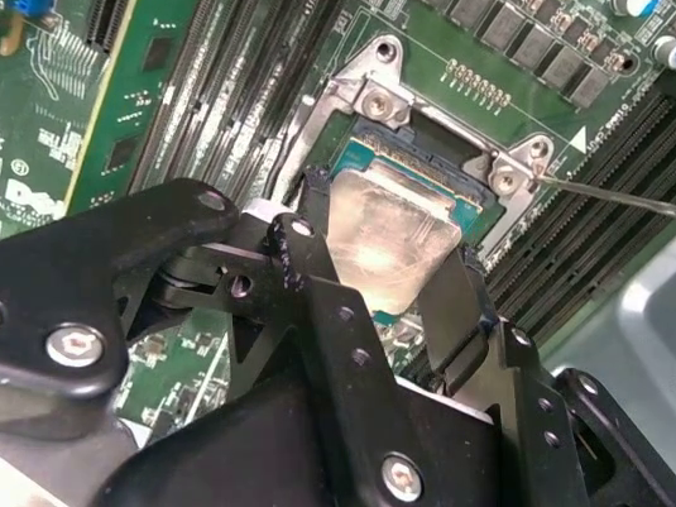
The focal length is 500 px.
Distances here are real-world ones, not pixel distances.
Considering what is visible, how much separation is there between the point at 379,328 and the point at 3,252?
13.4 centimetres

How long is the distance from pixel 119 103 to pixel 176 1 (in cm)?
2.8

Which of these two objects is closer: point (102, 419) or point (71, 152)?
point (102, 419)

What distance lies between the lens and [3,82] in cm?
14.7

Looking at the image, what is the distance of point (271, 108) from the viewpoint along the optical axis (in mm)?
148

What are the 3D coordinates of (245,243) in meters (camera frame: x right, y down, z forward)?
(-0.020, -0.002, 0.108)

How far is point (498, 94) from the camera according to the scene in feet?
0.474

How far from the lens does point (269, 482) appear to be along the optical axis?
6.0 cm

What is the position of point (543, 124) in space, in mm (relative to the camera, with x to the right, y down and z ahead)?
(62, -39, 149)

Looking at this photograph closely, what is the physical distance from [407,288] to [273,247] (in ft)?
0.201

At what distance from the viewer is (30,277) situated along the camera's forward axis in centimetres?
6.7

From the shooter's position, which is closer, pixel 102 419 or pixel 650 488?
pixel 102 419

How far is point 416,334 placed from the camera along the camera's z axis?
0.626ft

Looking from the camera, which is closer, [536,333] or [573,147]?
[573,147]

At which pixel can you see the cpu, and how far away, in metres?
[384, 235], 0.146 metres

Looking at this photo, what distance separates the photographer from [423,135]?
0.151 meters

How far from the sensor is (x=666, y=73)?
139 mm

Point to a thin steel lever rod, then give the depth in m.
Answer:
(657,205), 0.112 m

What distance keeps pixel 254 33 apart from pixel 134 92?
0.036m
